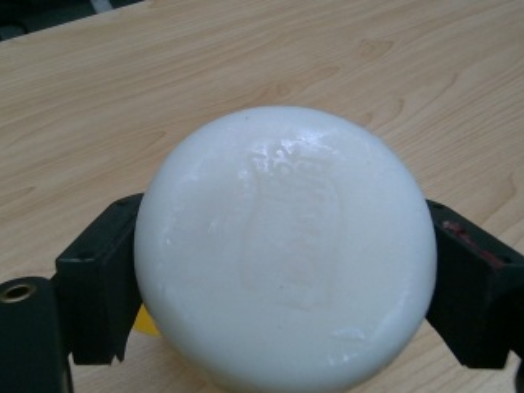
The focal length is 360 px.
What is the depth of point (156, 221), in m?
0.074
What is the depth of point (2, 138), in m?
0.266
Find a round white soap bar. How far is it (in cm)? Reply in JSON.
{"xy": [285, 256], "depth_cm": 7.0}
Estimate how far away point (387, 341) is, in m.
0.065
